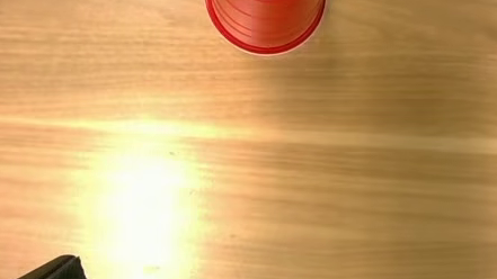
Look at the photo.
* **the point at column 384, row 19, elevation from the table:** 0.000 m
